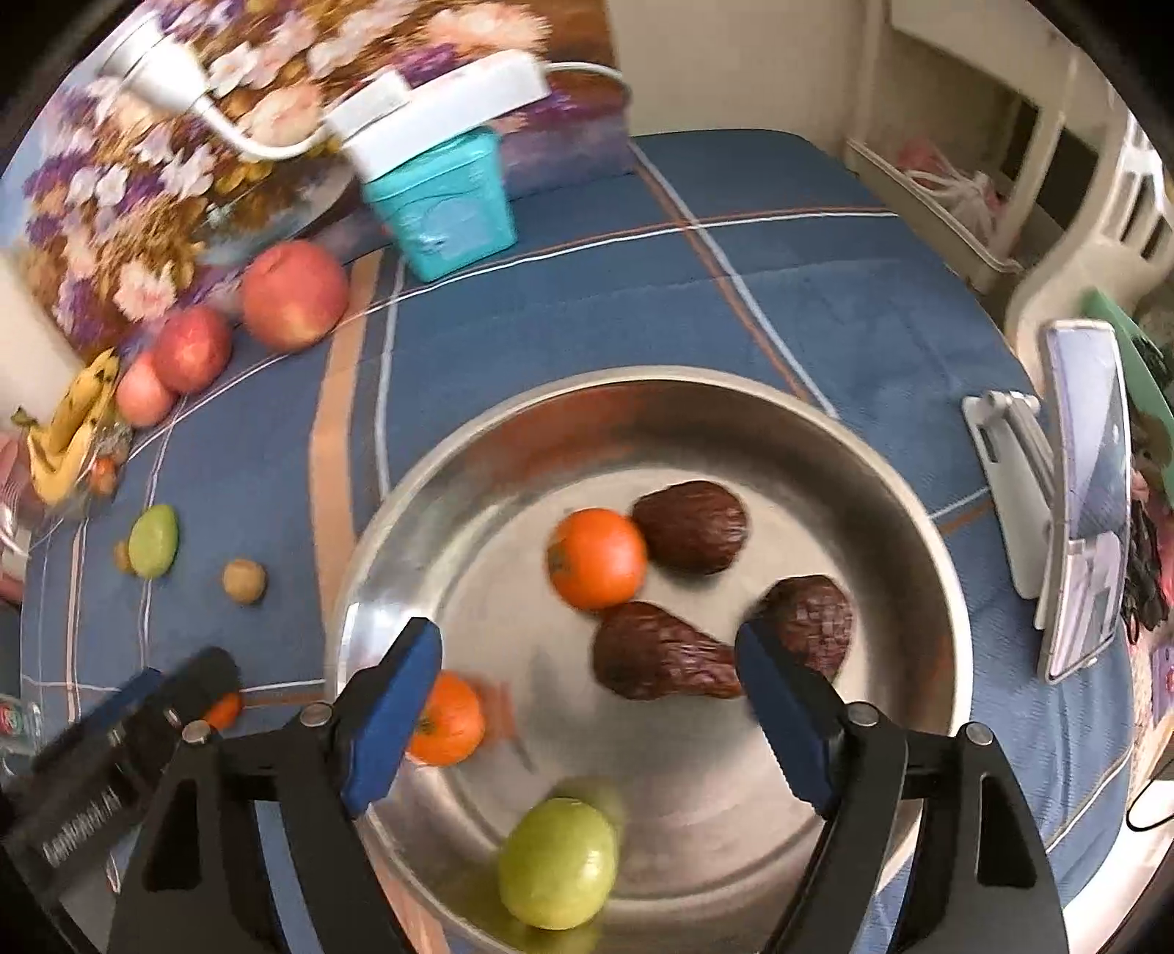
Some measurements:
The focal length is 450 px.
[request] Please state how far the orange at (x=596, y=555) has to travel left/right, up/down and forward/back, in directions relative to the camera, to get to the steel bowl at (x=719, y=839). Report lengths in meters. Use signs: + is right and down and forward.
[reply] (+0.047, +0.109, -0.014)
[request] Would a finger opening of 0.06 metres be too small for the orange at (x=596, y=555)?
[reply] no
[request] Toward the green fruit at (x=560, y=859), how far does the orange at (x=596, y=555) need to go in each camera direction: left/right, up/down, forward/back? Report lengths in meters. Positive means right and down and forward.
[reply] (-0.012, +0.095, -0.035)
